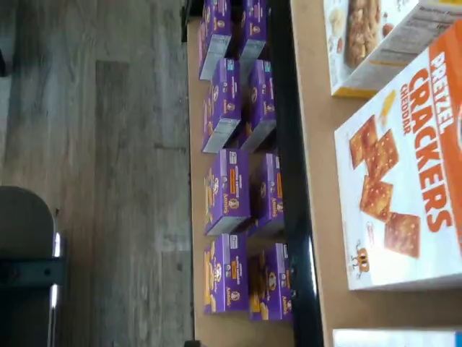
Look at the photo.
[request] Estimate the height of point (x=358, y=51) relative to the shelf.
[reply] ~0.053m.
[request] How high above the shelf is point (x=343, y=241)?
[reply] ~0.000m.
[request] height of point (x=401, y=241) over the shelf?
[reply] ~0.079m.
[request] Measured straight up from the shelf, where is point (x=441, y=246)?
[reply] ~0.114m.
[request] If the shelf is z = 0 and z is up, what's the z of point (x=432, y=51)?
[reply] ~0.133m.
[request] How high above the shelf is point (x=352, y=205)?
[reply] ~0.023m.
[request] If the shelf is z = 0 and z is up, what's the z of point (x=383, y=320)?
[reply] ~0.000m.
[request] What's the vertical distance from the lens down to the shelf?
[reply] ~0.335m.
